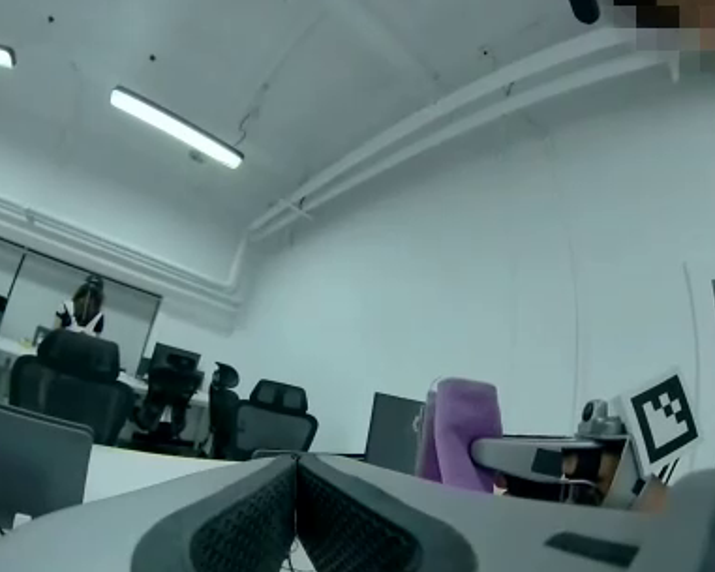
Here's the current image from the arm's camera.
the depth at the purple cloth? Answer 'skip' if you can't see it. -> 0.23 meters
